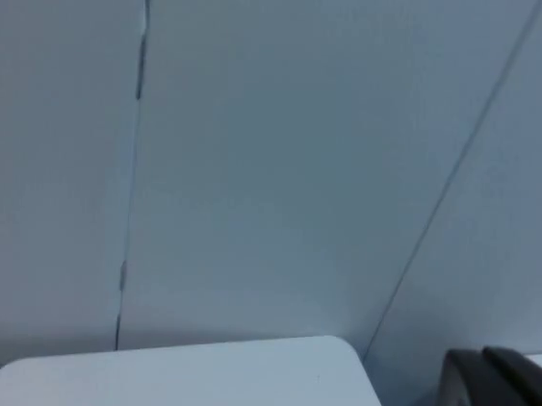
Euclidean the partition wall seen at (x=288, y=156)–the spot at (x=242, y=286) = 20.8cm.
the partition wall seen at (x=288, y=156) vs the spot at (x=242, y=286) nearer = The partition wall seen at (x=288, y=156).
est. distance the spot at (x=401, y=160) to the spot at (x=235, y=368) = 38.6cm.
point-to-point distance the spot at (x=529, y=107)–the spot at (x=347, y=159) = 21.5cm.
the spot at (x=291, y=151) range from camera = 65.9cm.
nearest to cam (the spot at (x=235, y=368)|the spot at (x=529, y=107)) = The spot at (x=529, y=107).
